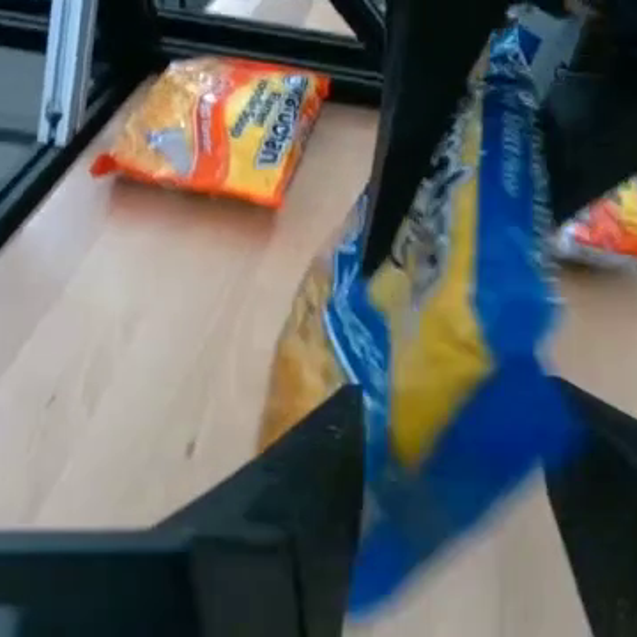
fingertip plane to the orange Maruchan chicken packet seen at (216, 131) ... 10.5 in
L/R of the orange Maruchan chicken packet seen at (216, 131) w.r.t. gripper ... left
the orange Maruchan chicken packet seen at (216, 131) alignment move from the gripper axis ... left 4.6 in, up 1.6 in
